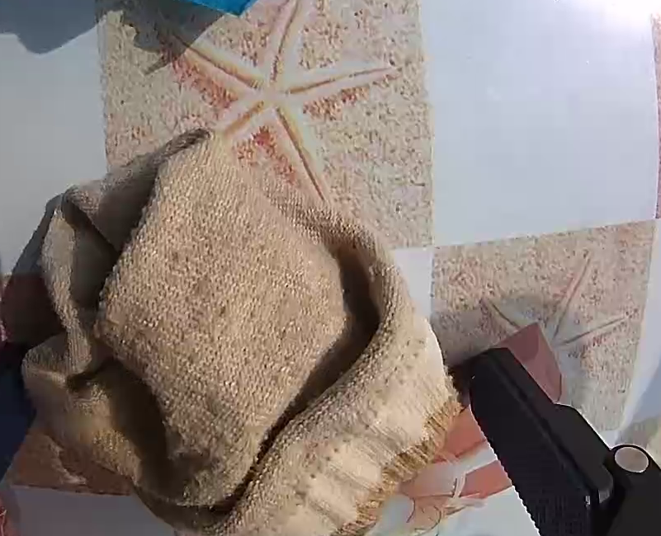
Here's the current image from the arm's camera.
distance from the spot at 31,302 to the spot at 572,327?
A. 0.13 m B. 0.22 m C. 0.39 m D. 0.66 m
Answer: A
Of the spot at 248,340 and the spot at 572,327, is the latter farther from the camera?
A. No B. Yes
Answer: B
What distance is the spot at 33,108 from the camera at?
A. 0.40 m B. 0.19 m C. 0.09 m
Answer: C
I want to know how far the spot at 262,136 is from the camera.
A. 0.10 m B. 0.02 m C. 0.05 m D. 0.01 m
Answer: A
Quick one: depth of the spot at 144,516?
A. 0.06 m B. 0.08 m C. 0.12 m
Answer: C
